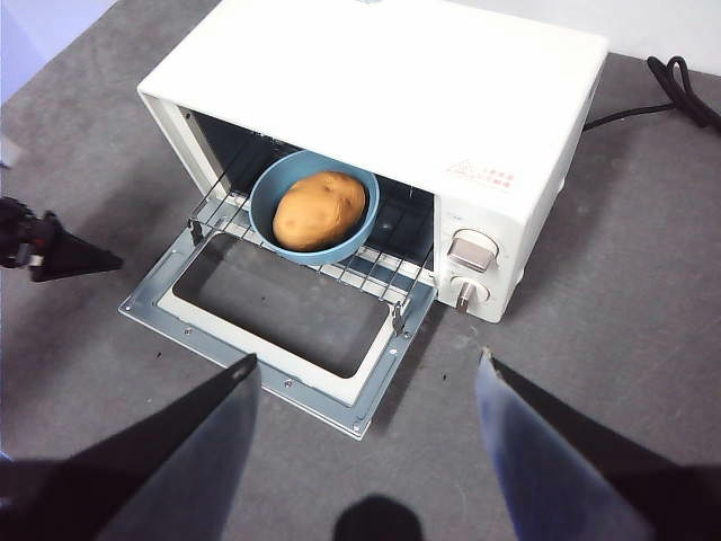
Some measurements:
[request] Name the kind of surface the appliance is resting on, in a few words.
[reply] A dark grey, flat surface
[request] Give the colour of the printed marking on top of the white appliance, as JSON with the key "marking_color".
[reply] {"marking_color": "red"}
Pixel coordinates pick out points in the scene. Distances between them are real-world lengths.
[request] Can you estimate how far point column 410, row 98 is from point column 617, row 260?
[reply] around 29.9 cm
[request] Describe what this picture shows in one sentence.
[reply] A white toaster oven sits with its door open, holding a blue bowl with a brown, potato-like or bread-like object in it, while dark gripper fingers show at the bottom of the view.
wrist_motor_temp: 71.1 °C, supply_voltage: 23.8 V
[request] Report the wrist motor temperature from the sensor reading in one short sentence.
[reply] The wrist motor temperature is 71.1 °C.
